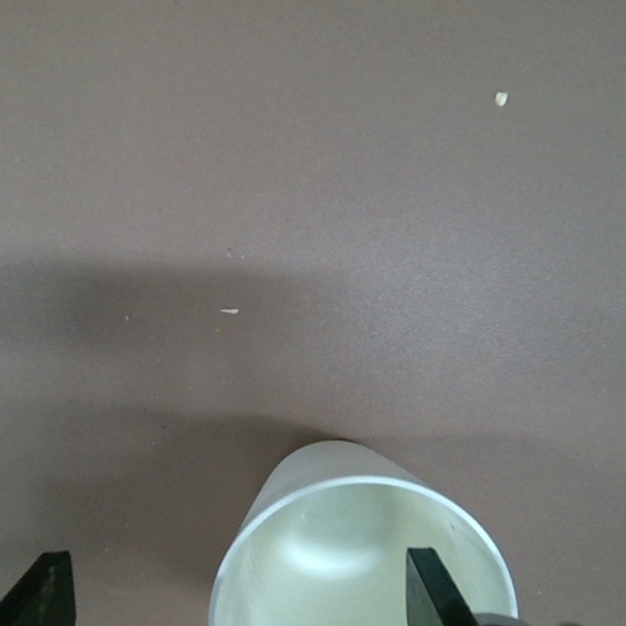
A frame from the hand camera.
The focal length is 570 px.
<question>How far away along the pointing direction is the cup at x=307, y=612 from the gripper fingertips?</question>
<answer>25 millimetres.</answer>
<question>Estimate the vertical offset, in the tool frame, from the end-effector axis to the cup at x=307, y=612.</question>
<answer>Down by 32 millimetres.</answer>
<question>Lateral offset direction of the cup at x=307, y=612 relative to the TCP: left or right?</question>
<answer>Right.</answer>
